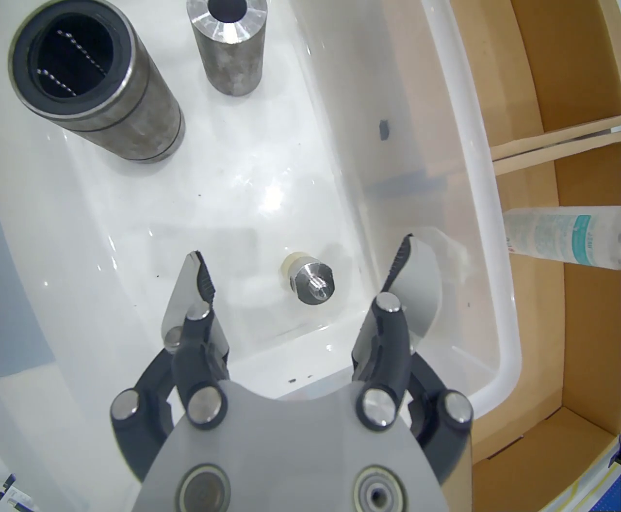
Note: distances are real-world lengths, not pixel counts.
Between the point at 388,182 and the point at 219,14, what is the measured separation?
0.389 ft

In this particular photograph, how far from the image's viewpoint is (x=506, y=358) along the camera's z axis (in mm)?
95

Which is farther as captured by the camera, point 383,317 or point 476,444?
point 476,444

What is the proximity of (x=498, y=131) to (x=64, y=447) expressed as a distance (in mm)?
438

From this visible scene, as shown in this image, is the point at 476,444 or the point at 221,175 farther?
the point at 476,444

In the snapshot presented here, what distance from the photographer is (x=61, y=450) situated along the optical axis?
0.518 feet

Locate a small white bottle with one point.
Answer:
[563, 234]

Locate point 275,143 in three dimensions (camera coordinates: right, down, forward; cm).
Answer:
(-1.6, -7.3, 16.4)

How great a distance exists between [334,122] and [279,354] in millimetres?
177

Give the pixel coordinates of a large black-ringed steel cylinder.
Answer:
[96, 82]

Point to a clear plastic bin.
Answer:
(486, 202)

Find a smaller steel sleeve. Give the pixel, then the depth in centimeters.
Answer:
[232, 44], 10.7 centimeters

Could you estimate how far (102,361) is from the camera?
0.516 feet

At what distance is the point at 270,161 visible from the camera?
0.165 metres

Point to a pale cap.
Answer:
[293,261]

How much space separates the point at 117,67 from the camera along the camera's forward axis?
0.084m

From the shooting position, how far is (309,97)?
16.4 cm

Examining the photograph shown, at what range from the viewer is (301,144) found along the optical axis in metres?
0.167

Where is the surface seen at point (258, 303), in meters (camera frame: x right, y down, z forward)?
(-0.030, 0.042, 0.174)

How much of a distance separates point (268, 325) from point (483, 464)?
30.3 cm

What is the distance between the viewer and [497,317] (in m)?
0.092

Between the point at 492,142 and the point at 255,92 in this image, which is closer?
the point at 255,92
